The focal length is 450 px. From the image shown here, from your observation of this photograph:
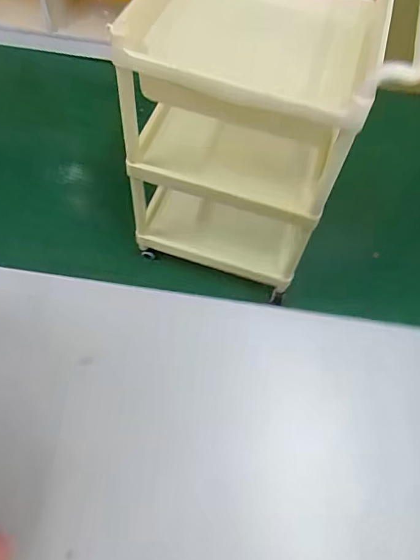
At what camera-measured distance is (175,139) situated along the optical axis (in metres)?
1.067

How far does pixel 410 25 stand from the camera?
0.822 meters

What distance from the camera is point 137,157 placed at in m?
1.116

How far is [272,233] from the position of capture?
126.6 cm

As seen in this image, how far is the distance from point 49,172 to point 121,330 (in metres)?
1.474

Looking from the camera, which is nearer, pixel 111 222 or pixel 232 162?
pixel 232 162

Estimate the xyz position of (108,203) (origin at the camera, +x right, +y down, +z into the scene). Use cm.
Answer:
(-40.2, -30.5, 178.2)

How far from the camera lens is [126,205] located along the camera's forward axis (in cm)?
177.7

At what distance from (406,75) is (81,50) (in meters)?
1.597

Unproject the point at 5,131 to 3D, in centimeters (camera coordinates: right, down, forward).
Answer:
(-86.7, -63.3, 188.6)

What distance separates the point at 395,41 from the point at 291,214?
1.350 ft

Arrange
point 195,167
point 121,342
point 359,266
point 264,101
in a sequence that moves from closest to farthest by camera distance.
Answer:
point 121,342
point 264,101
point 195,167
point 359,266

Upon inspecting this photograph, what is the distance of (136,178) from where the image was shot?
1.122 meters

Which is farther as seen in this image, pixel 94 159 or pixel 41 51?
pixel 41 51

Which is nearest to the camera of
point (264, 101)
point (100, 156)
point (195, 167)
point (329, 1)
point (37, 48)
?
point (264, 101)

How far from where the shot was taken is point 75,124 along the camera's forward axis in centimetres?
174.2

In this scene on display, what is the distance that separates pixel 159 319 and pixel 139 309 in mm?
26

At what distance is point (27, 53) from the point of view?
1.886 metres

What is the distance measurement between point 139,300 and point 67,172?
4.632 ft

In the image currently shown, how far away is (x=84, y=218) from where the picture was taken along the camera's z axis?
1836 mm

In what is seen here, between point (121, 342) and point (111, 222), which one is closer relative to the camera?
point (121, 342)

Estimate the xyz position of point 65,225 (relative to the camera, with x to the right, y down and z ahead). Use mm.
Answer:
(-601, -231, 1883)

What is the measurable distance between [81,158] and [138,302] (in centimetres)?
137.3
